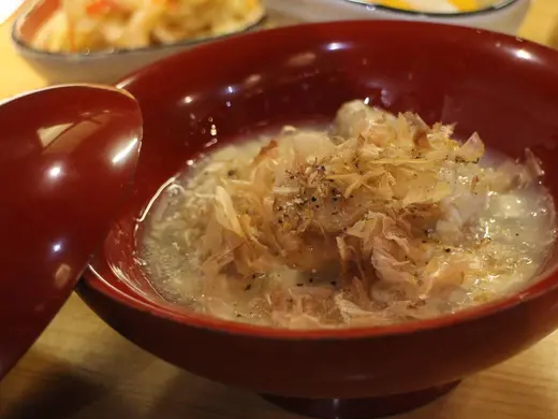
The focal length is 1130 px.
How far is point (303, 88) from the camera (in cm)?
42.5
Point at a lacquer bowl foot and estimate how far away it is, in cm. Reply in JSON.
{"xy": [361, 404], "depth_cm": 32.9}
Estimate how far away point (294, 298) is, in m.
0.334
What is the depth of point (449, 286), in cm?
33.2
